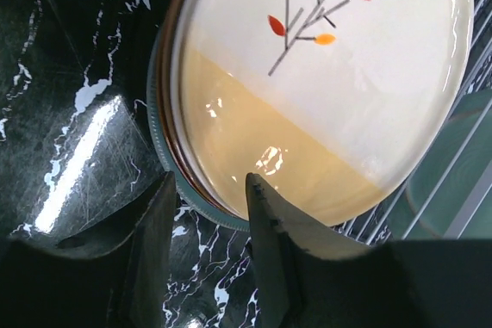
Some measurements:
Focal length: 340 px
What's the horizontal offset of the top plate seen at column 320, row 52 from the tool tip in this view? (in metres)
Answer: Right by 0.060 m
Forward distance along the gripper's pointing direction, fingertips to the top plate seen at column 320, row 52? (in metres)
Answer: 0.077 m
